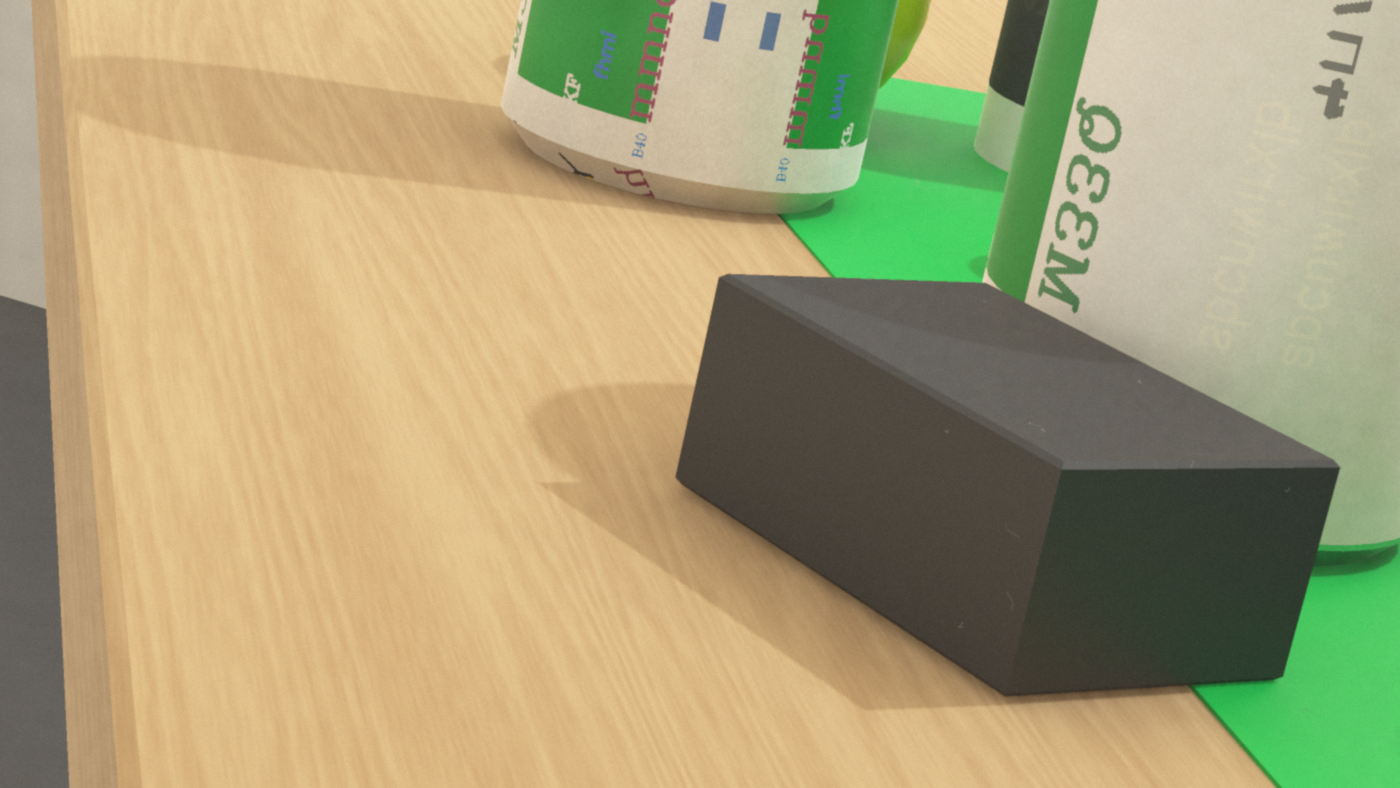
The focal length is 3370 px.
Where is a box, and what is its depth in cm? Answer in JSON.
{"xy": [1005, 483], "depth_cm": 41.9}
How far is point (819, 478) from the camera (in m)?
0.449
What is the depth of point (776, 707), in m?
0.402
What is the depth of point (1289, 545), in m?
0.439
